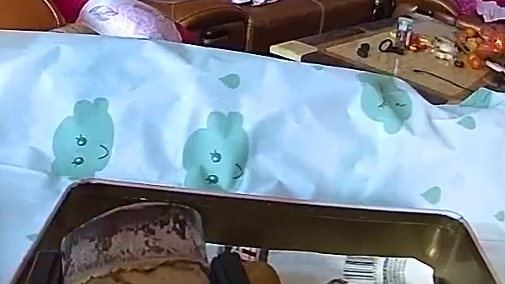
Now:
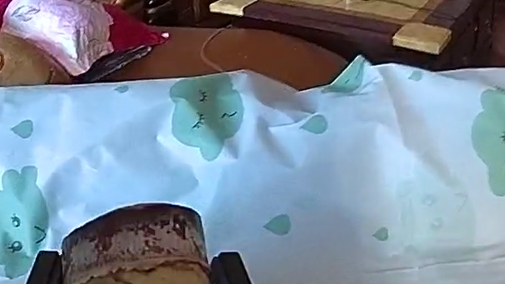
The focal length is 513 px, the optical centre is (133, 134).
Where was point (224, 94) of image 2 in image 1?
[393, 90]
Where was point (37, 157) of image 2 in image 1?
[243, 105]
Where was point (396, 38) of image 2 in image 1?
hidden
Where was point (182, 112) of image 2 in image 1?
[369, 94]
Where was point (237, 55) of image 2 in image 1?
hidden
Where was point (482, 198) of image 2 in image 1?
out of view
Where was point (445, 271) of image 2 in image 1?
out of view
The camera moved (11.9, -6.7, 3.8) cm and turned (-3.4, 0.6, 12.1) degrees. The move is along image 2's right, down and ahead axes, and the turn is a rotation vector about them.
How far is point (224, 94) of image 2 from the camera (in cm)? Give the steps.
Same point in image 1: (393, 90)
Lens distortion: too large to triangulate
Estimated depth ≈ 29.1 cm
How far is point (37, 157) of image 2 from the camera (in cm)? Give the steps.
Same point in image 1: (243, 105)
Lens distortion: small
Corrected for the turn = (243, 105) rotated by (3.4, -0.6, -12.1) degrees = (226, 53)
Disparity in x = 226 - 37 = 189 px
Pixels from centre = 226 - 133 = 93 px
Depth = (focal length × move right - pixels from centre × move ahead) / disparity = (513 × 11.9 - 93 × 3.8) / 189 = (6104.7 - 353.4) / 189 = 5751.3 / 189 = 30.4 cm
